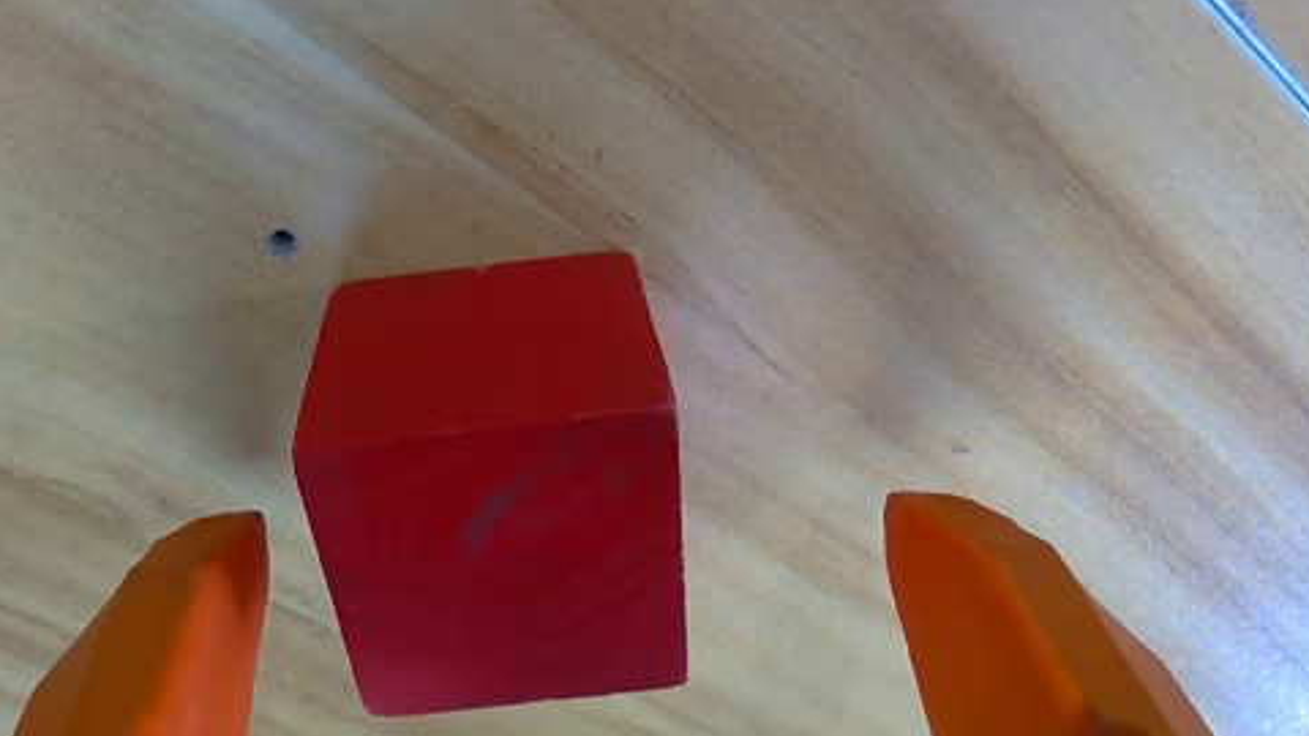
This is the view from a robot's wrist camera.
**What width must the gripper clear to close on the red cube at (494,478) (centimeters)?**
3.9 cm

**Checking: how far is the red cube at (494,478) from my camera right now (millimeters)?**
110 mm

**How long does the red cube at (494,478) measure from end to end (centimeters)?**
5.5 cm

